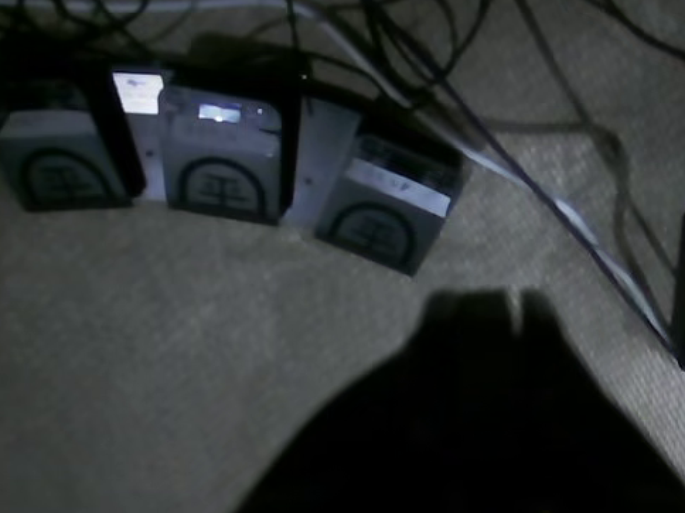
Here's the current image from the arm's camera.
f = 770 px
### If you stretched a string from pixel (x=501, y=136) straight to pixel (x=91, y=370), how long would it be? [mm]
443 mm

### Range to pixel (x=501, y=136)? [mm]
611 mm

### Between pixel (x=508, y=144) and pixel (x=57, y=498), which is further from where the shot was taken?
Pixel (x=57, y=498)

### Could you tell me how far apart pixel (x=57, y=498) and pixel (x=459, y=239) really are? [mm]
524 mm

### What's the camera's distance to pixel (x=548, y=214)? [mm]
638 mm

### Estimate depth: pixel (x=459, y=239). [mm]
667 mm

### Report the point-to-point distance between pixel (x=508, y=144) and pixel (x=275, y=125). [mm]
179 mm

